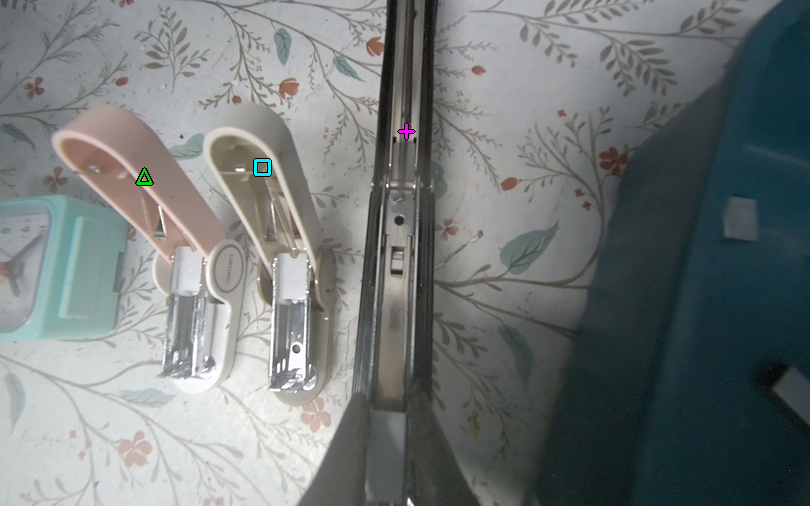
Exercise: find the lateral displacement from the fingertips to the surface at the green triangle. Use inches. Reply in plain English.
About 3.0 in to the left.
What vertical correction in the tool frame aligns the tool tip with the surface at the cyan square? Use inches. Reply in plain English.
That's 2.7 in up, gripper frame.
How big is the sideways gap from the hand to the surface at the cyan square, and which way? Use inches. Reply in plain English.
Just about 1.5 in to the left.
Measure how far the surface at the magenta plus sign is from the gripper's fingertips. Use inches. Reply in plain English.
Distance is 4.0 in.
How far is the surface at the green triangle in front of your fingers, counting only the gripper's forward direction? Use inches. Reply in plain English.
About 1.2 in, forward only.
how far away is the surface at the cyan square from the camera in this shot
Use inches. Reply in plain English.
That's 3.4 in.
